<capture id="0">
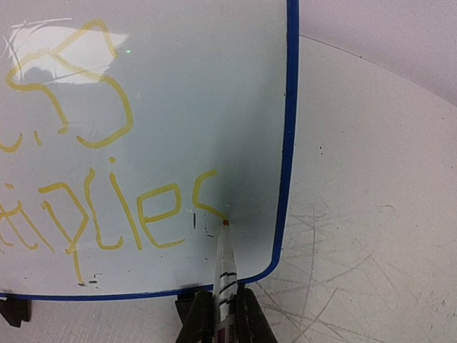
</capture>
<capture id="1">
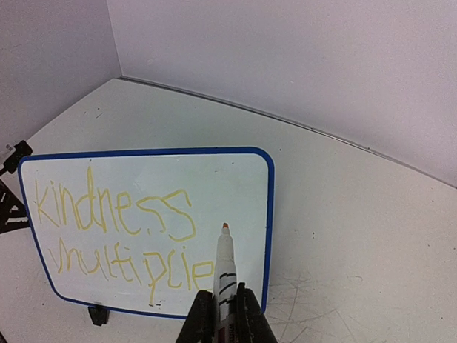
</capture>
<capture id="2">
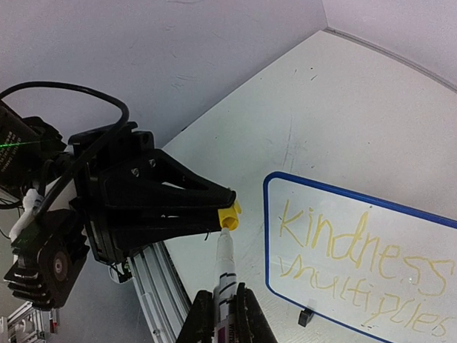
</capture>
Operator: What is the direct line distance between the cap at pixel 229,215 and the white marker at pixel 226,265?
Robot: I get 46 mm.
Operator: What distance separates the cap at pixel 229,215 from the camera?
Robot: Around 151 mm.
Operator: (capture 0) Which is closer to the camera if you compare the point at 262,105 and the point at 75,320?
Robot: The point at 262,105 sits closer.
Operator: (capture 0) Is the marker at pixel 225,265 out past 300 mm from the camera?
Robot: no
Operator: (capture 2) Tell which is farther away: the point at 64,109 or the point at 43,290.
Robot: The point at 64,109 is the more distant one.
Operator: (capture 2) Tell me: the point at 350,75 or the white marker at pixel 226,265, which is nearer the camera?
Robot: The white marker at pixel 226,265 is nearer.
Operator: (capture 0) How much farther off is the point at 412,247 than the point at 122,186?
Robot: Looks like 102 mm.
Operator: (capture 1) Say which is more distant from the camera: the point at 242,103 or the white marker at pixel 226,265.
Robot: The point at 242,103 is farther.
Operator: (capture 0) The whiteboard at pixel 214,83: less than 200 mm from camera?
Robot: yes
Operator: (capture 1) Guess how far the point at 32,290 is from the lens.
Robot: Depth: 301 mm.
